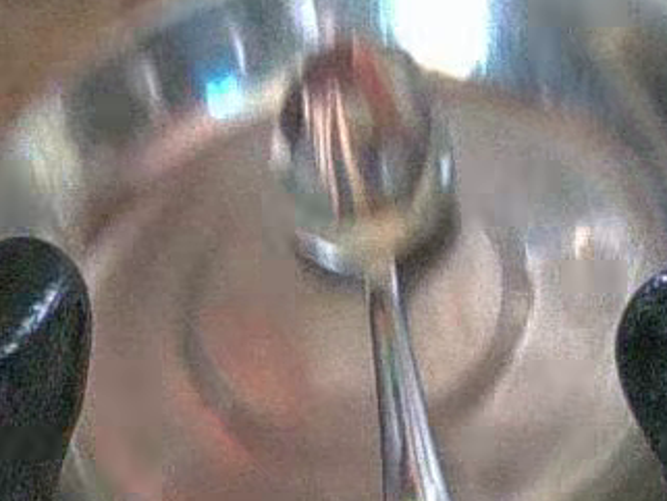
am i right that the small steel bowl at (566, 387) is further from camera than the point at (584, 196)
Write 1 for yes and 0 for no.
0
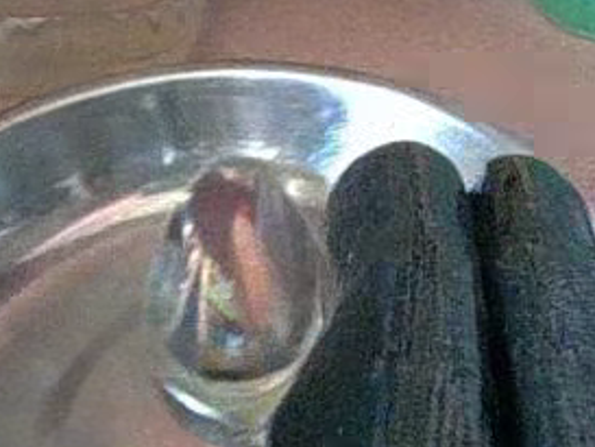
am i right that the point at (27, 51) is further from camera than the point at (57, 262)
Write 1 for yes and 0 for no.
1
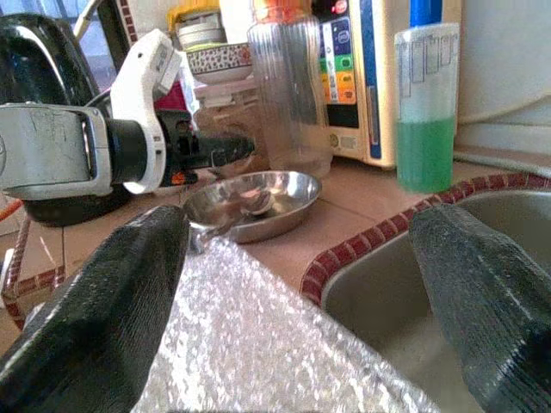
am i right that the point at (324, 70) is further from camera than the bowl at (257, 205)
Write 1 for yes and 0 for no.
1
